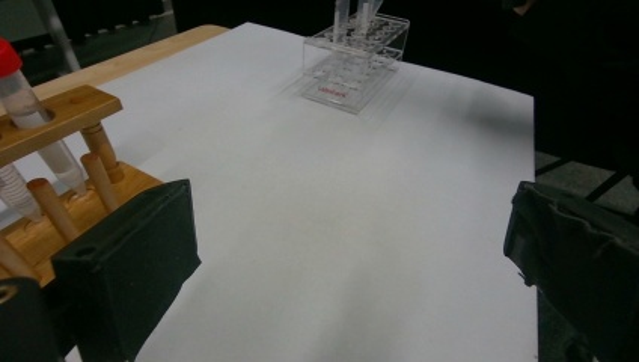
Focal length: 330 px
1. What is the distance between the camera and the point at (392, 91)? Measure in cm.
roughly 45.1cm
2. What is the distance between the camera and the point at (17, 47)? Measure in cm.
roughly 169.2cm
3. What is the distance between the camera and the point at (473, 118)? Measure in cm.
roughly 41.1cm
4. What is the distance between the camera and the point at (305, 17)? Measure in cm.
roughly 121.5cm
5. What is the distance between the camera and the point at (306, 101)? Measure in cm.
roughly 41.1cm
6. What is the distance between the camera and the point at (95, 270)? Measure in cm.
roughly 5.4cm
